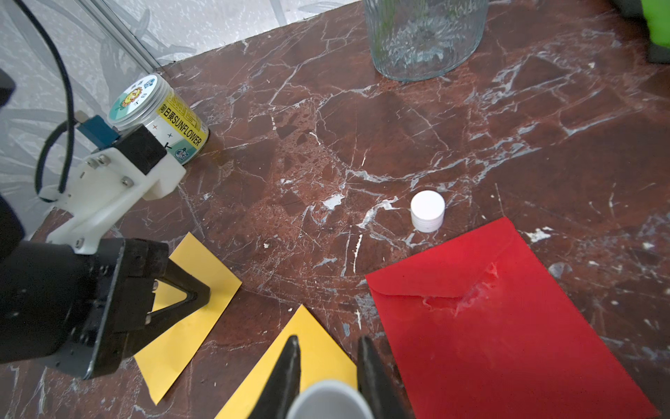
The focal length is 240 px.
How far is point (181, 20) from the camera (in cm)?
52.0
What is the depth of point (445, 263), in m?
0.169
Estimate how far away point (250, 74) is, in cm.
40.7
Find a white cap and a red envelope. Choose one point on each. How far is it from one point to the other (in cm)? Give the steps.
White cap: at (427, 210), depth ≈ 17.4 cm
Red envelope: at (489, 327), depth ≈ 14.5 cm
Gap across the image ≈ 7.3 cm
Depth gap = 17.4 - 14.5 = 2.9 cm
Distance = √(gap across the image² + depth gap²) = √(7.3² + 2.9²) = 7.9 cm
